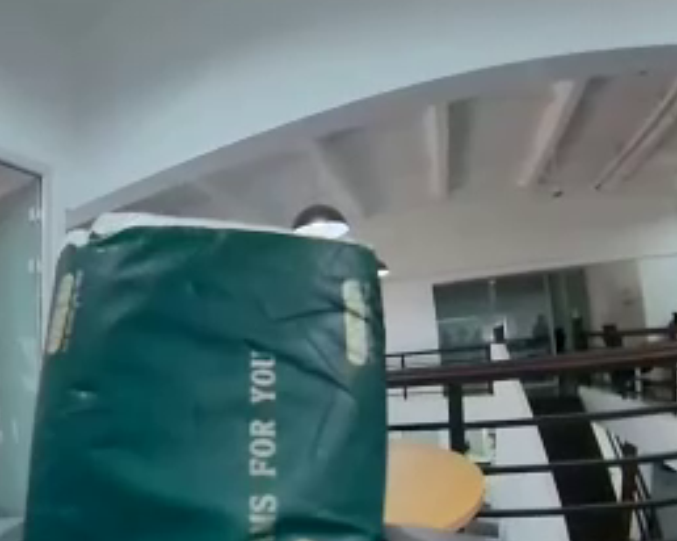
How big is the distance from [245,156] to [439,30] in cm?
99.6

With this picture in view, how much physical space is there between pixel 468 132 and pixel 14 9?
463.0cm

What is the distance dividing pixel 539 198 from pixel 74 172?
5.93 metres

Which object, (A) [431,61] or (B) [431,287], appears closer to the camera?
(A) [431,61]

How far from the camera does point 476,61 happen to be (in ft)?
4.95

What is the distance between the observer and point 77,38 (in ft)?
7.37

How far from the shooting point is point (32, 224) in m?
1.76

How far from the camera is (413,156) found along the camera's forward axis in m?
5.16

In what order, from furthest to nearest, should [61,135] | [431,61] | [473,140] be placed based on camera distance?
[473,140] → [61,135] → [431,61]

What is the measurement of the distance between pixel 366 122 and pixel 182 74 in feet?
3.33

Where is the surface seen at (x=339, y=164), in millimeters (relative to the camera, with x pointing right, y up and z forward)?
(46, 1323, 5065)

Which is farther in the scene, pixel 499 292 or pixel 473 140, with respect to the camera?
pixel 499 292

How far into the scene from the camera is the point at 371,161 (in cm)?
511.6

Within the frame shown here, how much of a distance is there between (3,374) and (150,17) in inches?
93.78

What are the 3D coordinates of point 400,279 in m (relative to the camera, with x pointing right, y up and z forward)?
(0.952, -0.133, 6.346)

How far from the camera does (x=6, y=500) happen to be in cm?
150.8

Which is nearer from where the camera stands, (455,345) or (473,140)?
(473,140)

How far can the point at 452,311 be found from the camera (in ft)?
20.14

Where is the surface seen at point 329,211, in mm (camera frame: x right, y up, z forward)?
(-63, 463, 3185)

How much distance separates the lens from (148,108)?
1950 mm

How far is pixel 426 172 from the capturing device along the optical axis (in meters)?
5.59

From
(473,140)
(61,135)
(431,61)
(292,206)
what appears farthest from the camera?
(292,206)

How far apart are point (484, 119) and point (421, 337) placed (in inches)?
123.03
